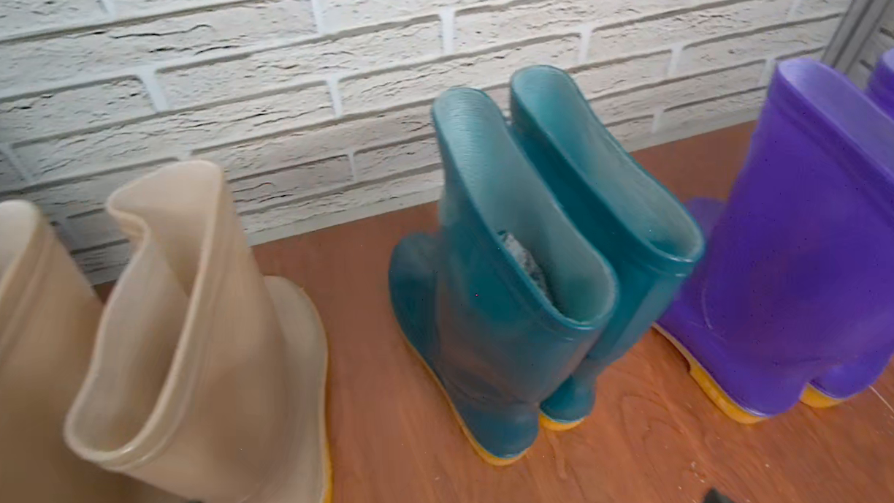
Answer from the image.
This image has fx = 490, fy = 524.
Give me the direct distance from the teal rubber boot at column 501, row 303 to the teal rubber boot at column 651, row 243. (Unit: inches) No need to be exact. 3 inches
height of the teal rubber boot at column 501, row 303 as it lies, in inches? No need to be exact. 11 inches
